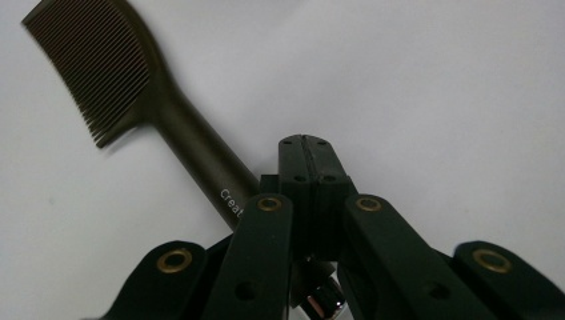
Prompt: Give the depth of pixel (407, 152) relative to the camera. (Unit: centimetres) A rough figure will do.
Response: It's about 12 cm away.

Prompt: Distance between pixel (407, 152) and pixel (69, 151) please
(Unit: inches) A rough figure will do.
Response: ~6 in

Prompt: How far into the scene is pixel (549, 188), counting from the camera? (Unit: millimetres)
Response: 107 mm.

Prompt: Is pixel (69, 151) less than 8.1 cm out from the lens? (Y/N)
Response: N

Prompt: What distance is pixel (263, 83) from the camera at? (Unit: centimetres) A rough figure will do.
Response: Approximately 13 cm.

